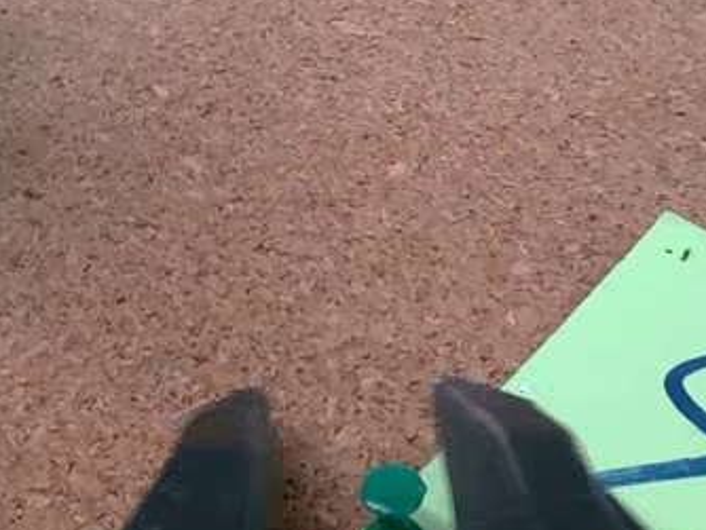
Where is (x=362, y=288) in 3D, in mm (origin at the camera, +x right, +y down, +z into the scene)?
(1, 4, 126)

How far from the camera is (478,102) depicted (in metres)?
0.156

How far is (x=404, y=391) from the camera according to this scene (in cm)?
11.2

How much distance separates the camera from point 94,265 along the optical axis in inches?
5.21

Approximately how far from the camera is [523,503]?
0.075m

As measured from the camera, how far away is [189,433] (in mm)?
82

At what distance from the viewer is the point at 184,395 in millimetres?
114

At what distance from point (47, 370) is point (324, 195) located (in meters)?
0.054

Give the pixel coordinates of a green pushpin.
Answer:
(392, 522)

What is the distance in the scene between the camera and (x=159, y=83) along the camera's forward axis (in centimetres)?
16.7

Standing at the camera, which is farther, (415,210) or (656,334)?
(415,210)

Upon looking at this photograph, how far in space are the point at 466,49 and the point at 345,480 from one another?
0.097 metres

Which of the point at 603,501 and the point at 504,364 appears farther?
the point at 504,364

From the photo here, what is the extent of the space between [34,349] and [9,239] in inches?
1.05

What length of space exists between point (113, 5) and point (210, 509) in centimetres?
15.0

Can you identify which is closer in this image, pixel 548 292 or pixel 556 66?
pixel 548 292

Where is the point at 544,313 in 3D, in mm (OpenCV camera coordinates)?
(27, 7, 121)

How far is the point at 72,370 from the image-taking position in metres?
0.117
